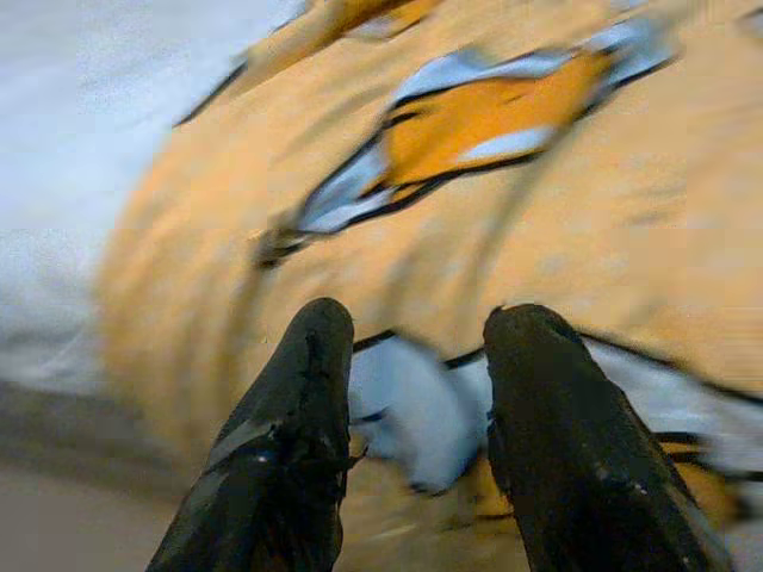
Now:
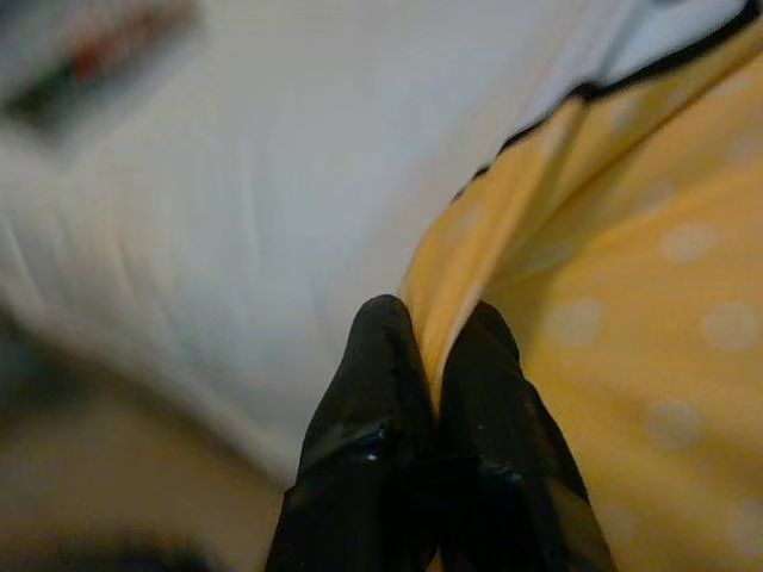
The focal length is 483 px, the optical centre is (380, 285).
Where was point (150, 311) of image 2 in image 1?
out of view
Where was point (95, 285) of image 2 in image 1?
out of view
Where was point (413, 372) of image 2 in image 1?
on the gripper
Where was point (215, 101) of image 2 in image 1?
out of view
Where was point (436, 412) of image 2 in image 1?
on the gripper
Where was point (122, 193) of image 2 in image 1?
out of view
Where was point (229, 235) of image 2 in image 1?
out of view
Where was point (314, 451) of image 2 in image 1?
on the gripper
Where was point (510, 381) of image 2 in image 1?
on the gripper
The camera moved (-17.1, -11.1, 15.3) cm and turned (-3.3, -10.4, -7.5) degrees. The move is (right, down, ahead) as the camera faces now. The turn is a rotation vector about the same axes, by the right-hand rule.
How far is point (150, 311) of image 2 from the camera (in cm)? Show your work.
Match in image 1: out of view, so can't triangulate
Depth ≈ 32.9 cm
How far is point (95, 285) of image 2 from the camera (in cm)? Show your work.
Match in image 1: out of view, so can't triangulate
Depth ≈ 37.3 cm
